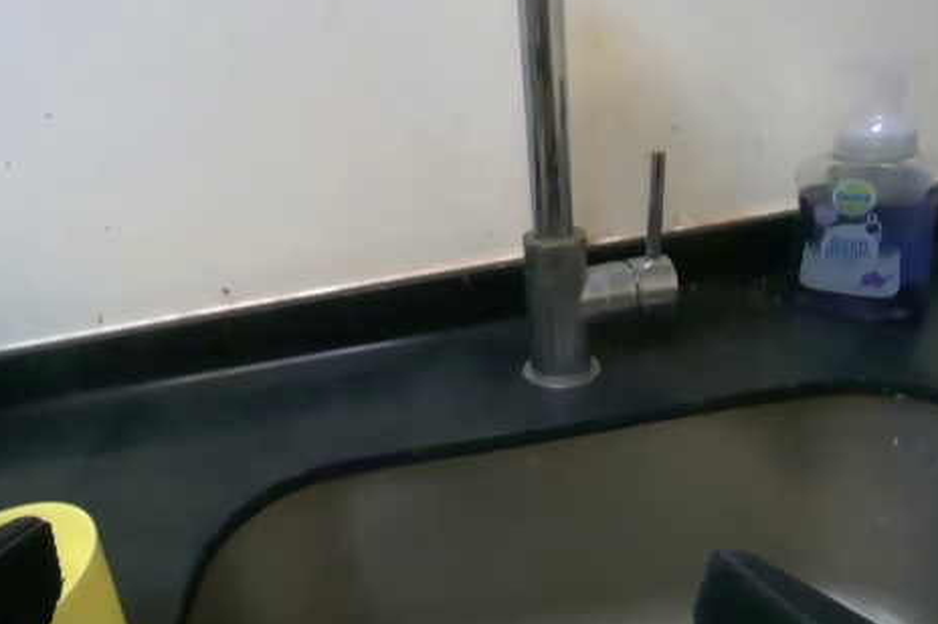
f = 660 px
The lateral correction needed for the faucet seen at (579, 293) is to the right.
The TCP must translate sideways to align with the soap bottle seen at (872, 186), by 11.4 in to the right.
The axial distance from the jaws to the faucet seen at (579, 293) is 11.2 in.
